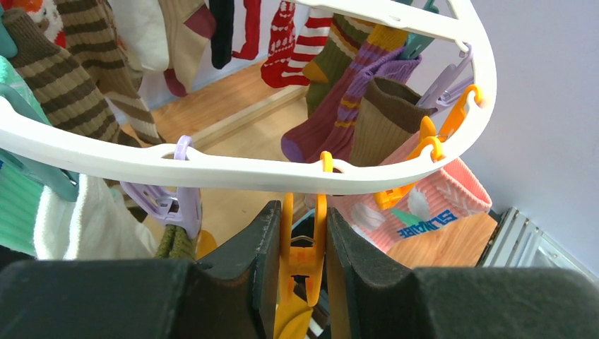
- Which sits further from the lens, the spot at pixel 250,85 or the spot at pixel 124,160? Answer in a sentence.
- I'd go with the spot at pixel 250,85.
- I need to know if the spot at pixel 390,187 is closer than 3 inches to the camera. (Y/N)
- N
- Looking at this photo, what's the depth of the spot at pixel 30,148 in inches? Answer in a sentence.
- It's 3.9 inches away.
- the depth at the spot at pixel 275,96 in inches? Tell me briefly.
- Around 28.3 inches.
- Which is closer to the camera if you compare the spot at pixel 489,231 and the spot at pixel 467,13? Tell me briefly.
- Going with the spot at pixel 467,13.
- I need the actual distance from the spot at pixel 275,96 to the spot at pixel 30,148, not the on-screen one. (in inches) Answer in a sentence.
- They're about 25.3 inches apart.
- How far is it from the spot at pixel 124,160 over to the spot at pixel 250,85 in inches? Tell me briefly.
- Just about 26.6 inches.
